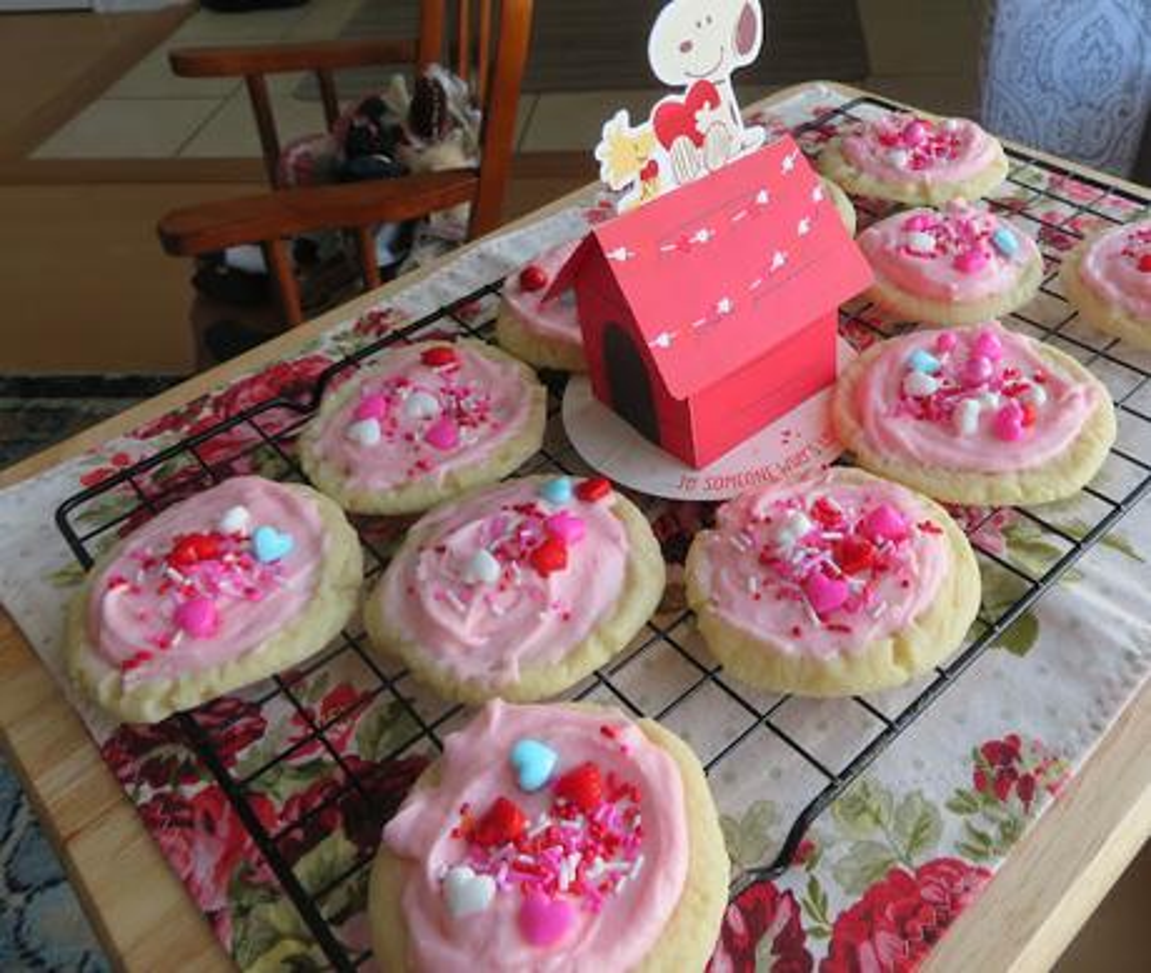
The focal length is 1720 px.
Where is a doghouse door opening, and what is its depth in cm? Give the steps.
Pixel: (629, 383)
Edge pixels: (611, 323), (656, 443)
Apparent size = √((656 - 611)² + (443 - 323)²) = 128 px
True size ≈ 3.9 cm
Distance = focal length × true size / apparent size = 1720 × 3.9 / 128 = 52.4 cm
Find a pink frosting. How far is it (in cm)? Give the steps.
Pixel: (554, 831)
Edge pixels: (404, 899), (681, 799)
Apparent size = √((681 - 404)² + (899 - 799)²) = 294 px
True size ≈ 7.1 cm
Distance = focal length × true size / apparent size = 1720 × 7.1 / 294 = 41.5 cm
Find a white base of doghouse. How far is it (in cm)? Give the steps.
Pixel: (721, 476)
Edge pixels: (571, 443), (841, 448)
Apparent size = √((841 - 571)² + (448 - 443)²) = 270 px
True size ≈ 8.2 cm
Distance = focal length × true size / apparent size = 1720 × 8.2 / 270 = 52.2 cm
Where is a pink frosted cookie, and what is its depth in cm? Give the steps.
Pixel: (519, 589)
Edge pixels: (371, 639), (656, 544)
Apparent size = √((656 - 371)² + (639 - 544)²) = 300 px
True size ≈ 8.3 cm
Distance = focal length × true size / apparent size = 1720 × 8.3 / 300 = 47.6 cm
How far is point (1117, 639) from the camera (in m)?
0.469
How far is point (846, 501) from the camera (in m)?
0.485
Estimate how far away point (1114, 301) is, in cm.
54.7
